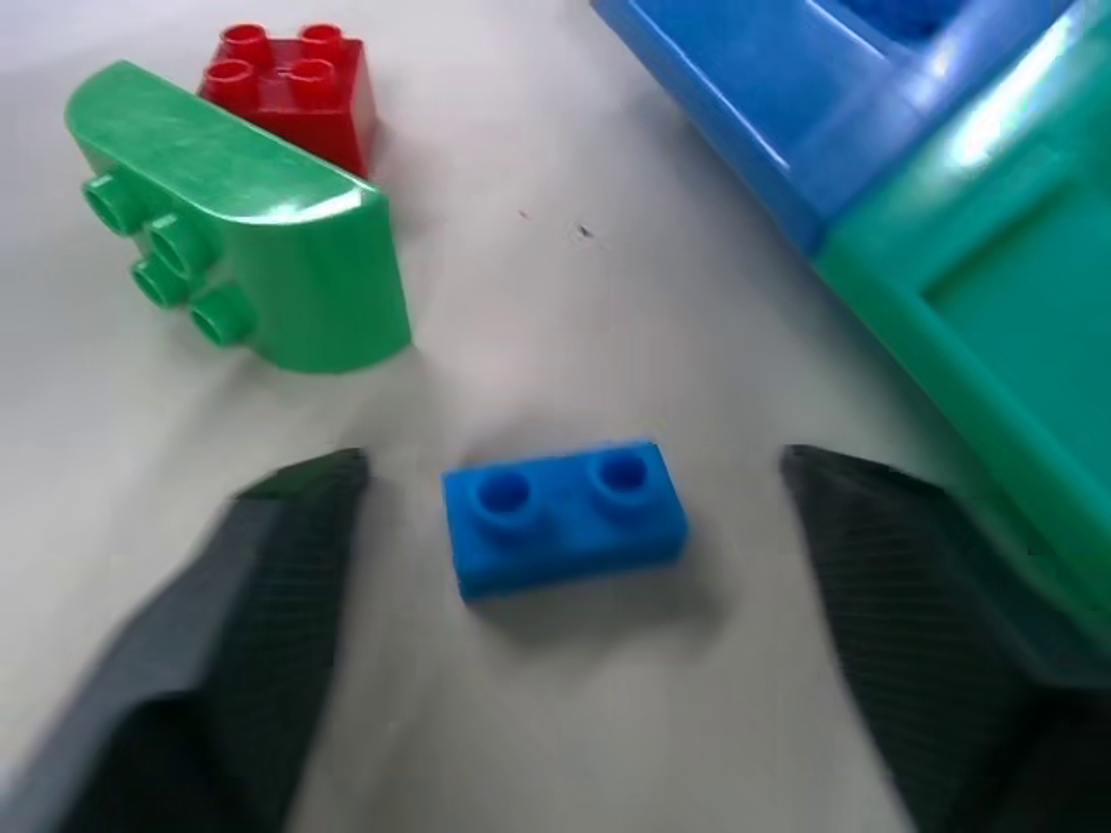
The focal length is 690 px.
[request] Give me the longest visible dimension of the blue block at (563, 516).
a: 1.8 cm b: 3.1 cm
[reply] b
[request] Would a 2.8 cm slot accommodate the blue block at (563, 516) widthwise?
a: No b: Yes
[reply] b
